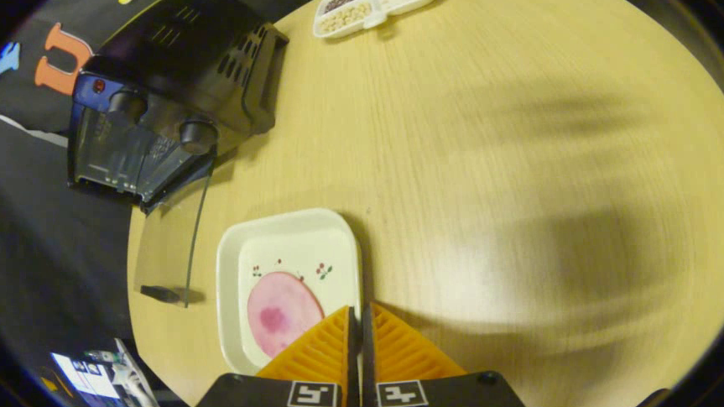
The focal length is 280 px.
Question: What's the camera depth reading for the point at x=300, y=11? In inches, please. Answer in JSON.
Answer: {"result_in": 13.8}

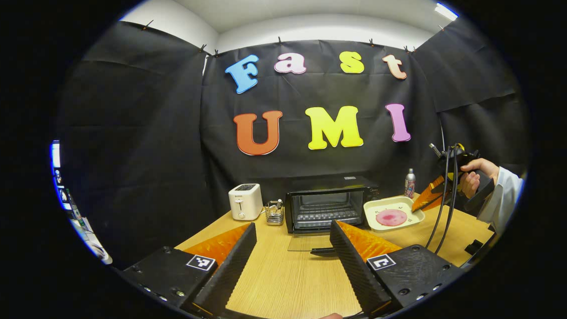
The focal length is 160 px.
Question: What's the camera depth reading for the point at x=210, y=233? In inches, please. Answer in JSON.
Answer: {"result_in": 20.5}

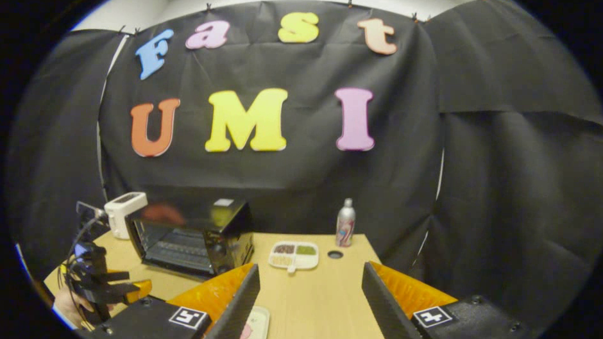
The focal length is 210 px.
Question: What's the camera depth reading for the point at x=317, y=151? In inches, please. Answer in JSON.
Answer: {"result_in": 33.1}

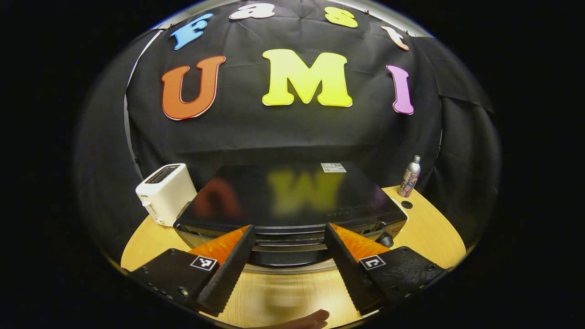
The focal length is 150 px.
Question: What's the camera depth reading for the point at x=213, y=225? In inches, please. Answer in JSON.
Answer: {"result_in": 5.3}

